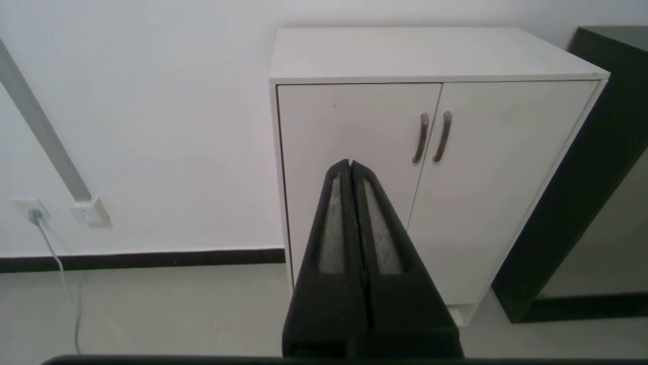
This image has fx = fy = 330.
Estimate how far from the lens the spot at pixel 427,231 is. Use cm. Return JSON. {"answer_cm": 74.7}
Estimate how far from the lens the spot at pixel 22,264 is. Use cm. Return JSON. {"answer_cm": 114.7}
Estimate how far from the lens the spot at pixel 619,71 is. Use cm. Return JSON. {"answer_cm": 67.6}
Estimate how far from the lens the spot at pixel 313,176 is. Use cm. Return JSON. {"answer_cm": 61.1}
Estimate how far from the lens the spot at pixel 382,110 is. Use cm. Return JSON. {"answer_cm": 53.8}
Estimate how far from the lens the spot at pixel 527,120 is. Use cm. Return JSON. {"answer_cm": 57.7}
